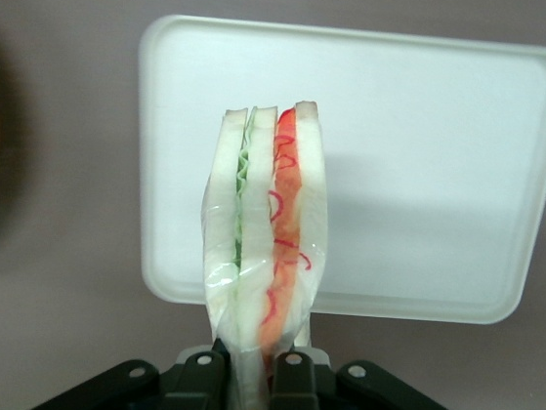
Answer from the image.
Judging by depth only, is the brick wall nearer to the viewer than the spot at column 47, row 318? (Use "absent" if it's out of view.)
absent
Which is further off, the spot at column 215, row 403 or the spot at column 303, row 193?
The spot at column 303, row 193.
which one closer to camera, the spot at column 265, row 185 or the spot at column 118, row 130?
The spot at column 265, row 185.
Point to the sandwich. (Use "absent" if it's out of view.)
column 265, row 234
